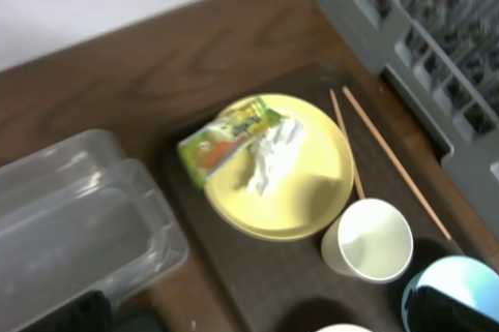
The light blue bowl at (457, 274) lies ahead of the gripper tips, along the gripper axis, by 8.8 in.
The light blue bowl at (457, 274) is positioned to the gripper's right.
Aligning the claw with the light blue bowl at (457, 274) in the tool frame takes 8.9 in right and 7.2 in down.
